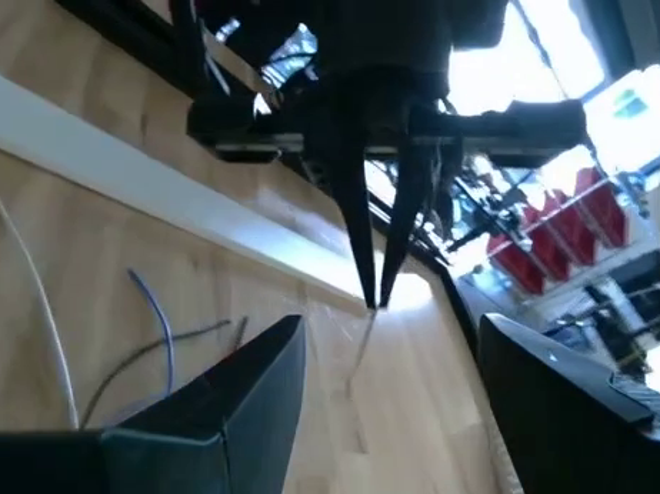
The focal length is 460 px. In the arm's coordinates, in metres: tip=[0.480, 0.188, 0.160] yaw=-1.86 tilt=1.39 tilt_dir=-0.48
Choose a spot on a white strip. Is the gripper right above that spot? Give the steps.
White strip: pixel (2, 114)
Going straight down, the gripper lands: below the picture
Offset right in the picture ≈ -0.140 m
Offset up in the picture ≈ 0.180 m
Picture right, in the arm's axes = (cos(yaw), sin(yaw)) = (cos(-1.86), sin(-1.86)) = (-0.285, -0.958)
Picture up, in the arm's axes = (-sin(yaw), cos(yaw)) = (0.958, -0.285)
Move = offset right × picture right + offset up × picture up = -0.140 × (-0.285, -0.958) + 0.180 × (0.958, -0.285) = (0.212, 0.083) m
Target = tip + move = (0.480, 0.188) + (0.212, 0.083) = (0.692, 0.271) m
Length of the move = √(0.212² + 0.083²) = 0.228 m
Lined up (within 0.02 m)? 0.228 ≥ 0.02, so no
